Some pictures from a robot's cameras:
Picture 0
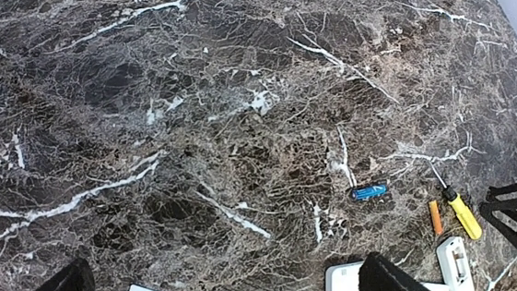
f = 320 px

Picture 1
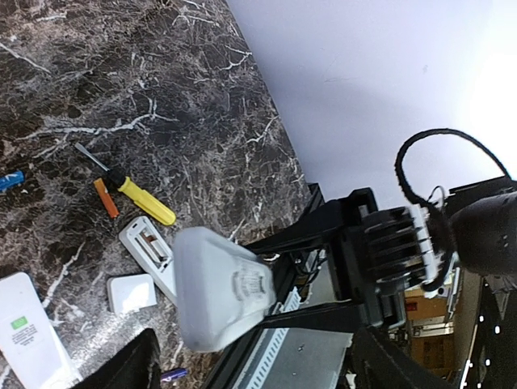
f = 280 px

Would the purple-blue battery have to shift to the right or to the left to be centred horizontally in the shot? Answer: right
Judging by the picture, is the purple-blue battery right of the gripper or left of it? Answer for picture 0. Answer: right
